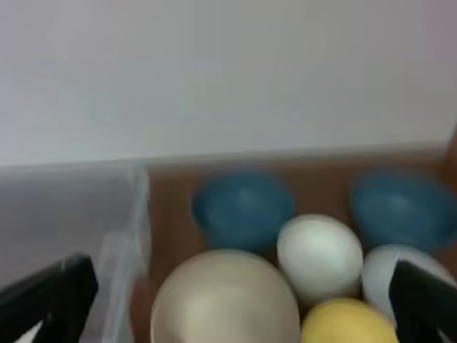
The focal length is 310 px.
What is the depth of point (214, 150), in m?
0.662
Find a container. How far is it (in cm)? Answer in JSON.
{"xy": [225, 301], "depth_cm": 41.7}
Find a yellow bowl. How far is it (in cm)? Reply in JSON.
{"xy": [343, 320], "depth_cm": 37.0}
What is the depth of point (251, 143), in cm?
66.3
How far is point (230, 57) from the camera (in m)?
0.539
